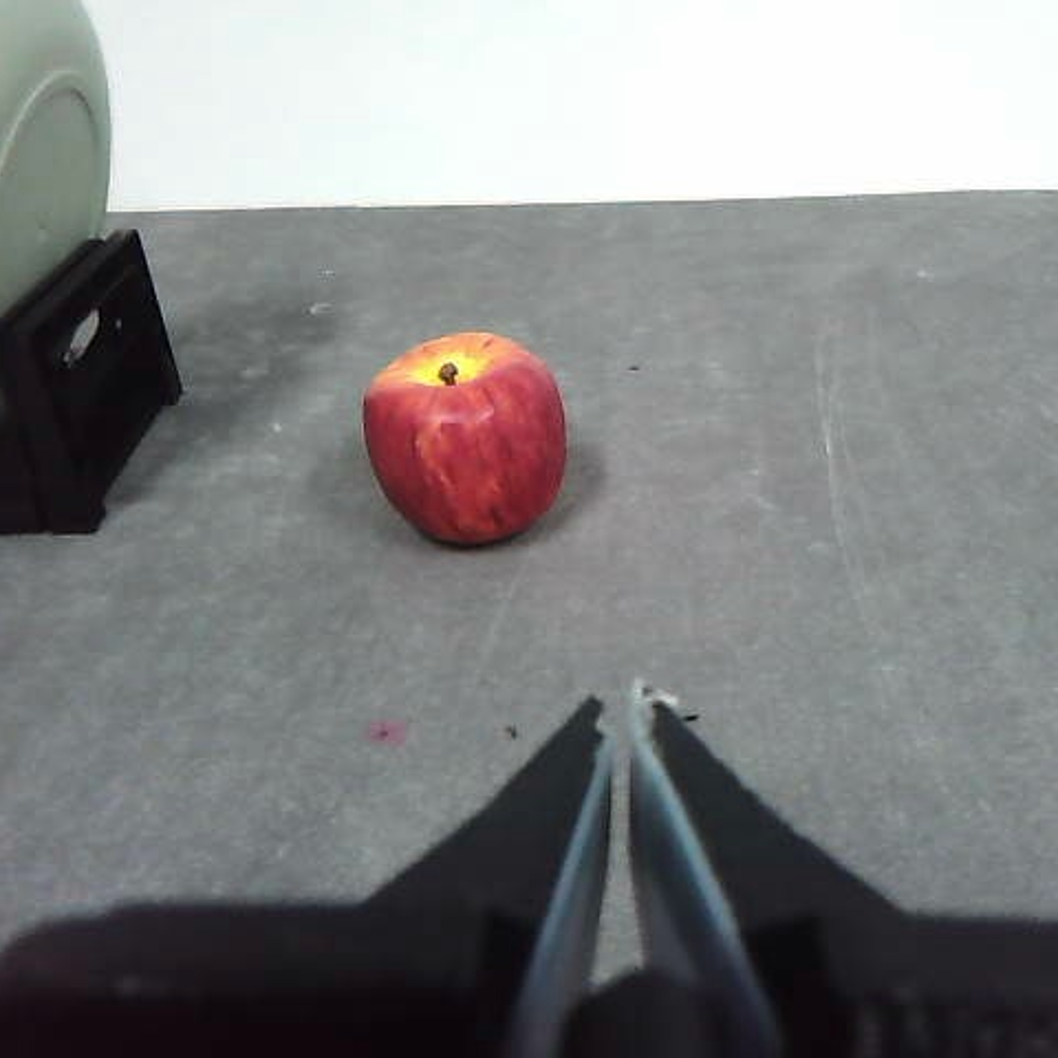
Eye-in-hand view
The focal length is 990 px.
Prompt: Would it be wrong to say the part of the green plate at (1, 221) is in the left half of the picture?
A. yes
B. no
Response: B. no

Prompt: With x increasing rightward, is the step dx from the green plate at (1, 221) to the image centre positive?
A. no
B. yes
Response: B. yes

